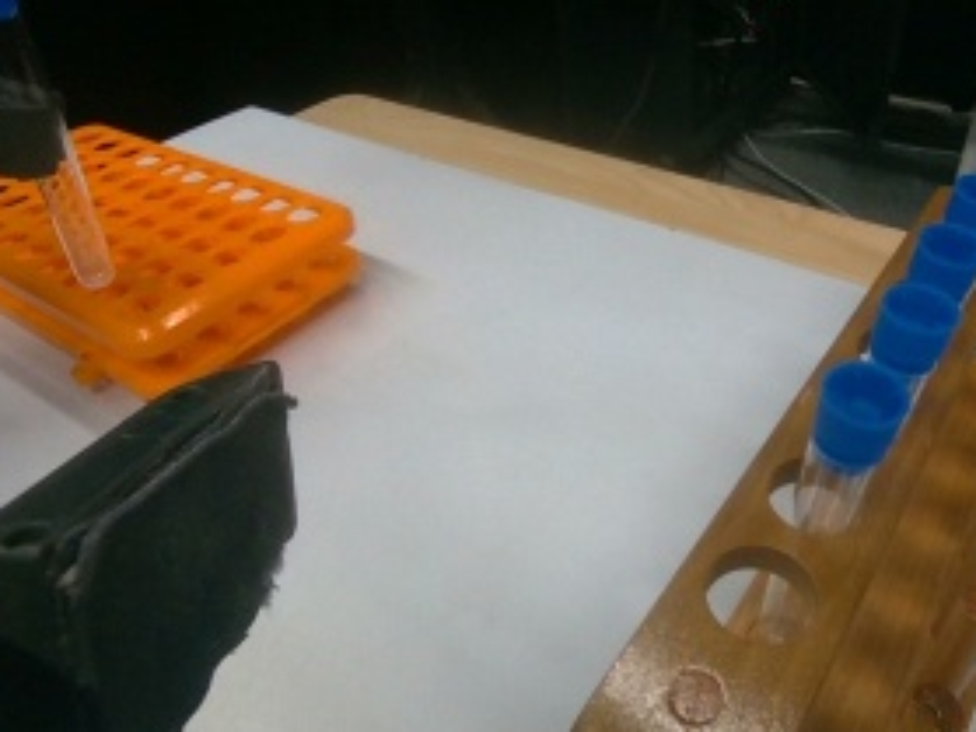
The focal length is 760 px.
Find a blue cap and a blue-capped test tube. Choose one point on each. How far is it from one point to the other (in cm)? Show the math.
Blue cap: at (865, 394), depth ~ 14.7 cm
Blue-capped test tube: at (82, 236), depth ~ 28.3 cm
Offset across the image ~ 24.8 cm
Depth offset = 28.3 - 14.7 = 13.6 cm
Distance = sqrt(offset across the image**2 + depth offset**2) = sqrt(24.8**2 + 13.6**2) = 28.3 cm
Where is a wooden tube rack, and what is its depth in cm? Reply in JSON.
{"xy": [722, 695], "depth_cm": 13.9}
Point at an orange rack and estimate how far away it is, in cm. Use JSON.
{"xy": [232, 253], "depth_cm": 35.2}
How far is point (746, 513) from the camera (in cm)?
17.1
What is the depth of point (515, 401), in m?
0.330
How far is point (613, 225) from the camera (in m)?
0.441
